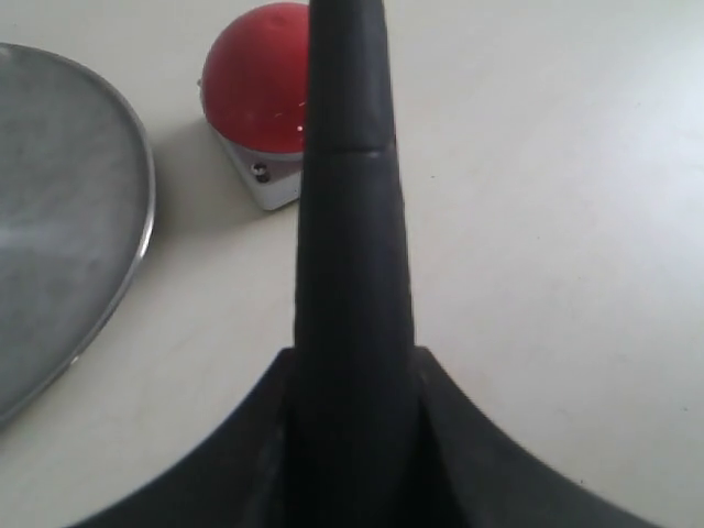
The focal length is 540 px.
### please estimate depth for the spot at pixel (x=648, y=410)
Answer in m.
0.240 m

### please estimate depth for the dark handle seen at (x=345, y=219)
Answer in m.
0.088 m

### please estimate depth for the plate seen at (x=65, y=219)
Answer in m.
0.287 m

